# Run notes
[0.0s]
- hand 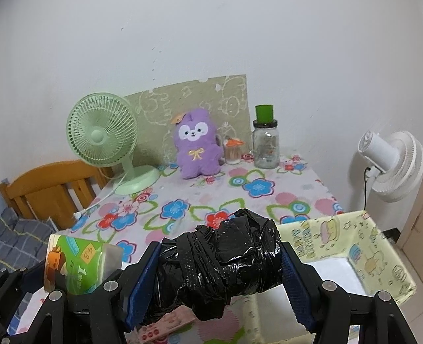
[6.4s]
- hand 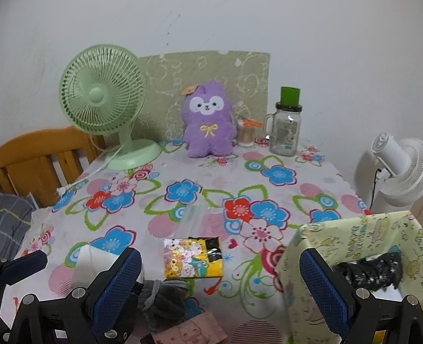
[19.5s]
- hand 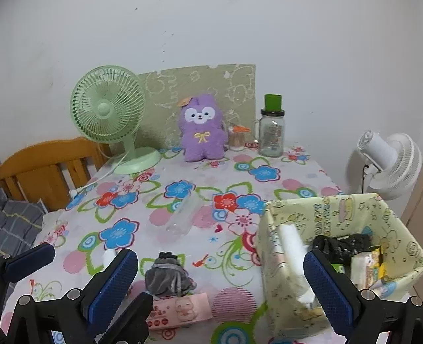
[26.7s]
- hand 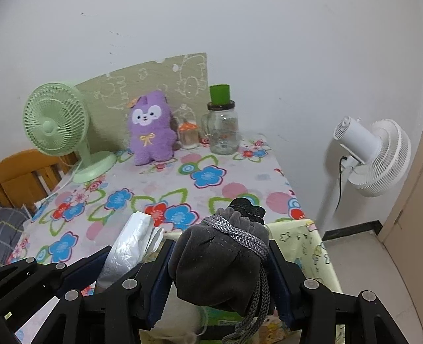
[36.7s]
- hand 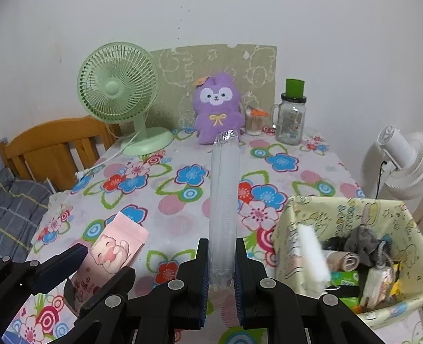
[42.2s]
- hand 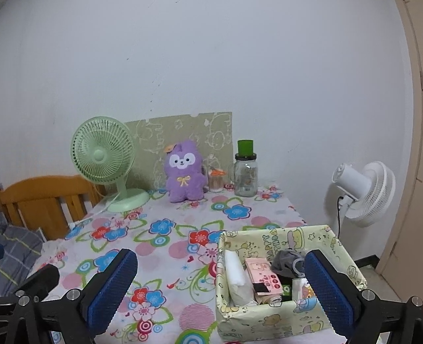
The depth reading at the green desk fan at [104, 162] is 54.7 cm.
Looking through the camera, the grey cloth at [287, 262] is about 26.0 cm away.
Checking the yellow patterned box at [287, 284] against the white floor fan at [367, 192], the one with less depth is the yellow patterned box.
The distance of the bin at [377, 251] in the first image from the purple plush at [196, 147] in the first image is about 51.8 cm.
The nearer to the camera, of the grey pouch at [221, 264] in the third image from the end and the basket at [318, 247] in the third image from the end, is the grey pouch.
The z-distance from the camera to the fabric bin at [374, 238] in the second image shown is 19.0 cm.
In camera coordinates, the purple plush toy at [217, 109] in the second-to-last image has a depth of 54.3 cm.
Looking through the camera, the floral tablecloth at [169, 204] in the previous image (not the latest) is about 37.7 cm away.
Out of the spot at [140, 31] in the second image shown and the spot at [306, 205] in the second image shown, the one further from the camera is the spot at [140, 31] in the second image shown.
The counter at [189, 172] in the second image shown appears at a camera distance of 47.3 cm.
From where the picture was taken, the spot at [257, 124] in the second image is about 52.5 cm away.
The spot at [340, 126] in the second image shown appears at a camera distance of 62.9 cm.
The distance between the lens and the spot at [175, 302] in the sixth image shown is 29.1 cm.
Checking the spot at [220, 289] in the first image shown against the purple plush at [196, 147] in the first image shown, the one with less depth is the spot at [220, 289] in the first image shown.
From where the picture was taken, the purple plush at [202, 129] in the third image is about 58.7 cm away.
